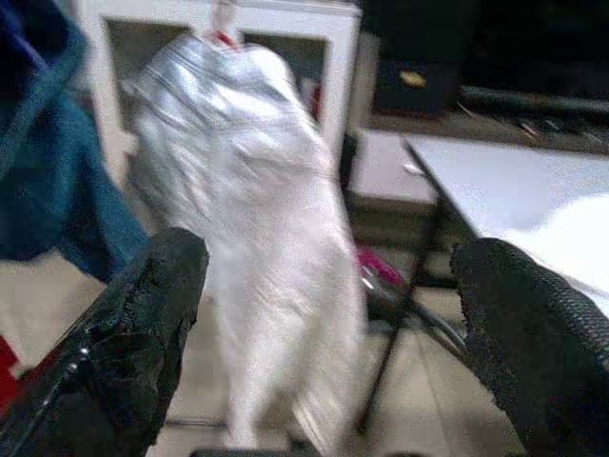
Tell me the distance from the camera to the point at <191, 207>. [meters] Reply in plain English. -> 0.518 m, roughly.
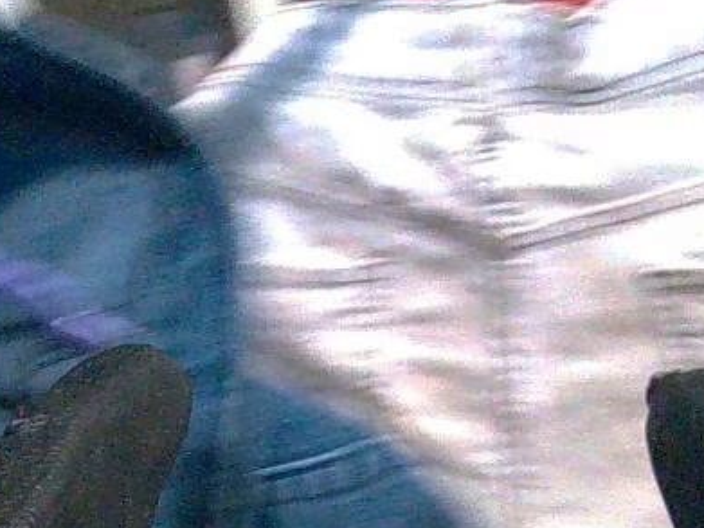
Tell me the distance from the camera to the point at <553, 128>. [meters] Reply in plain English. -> 0.263 m, roughly.
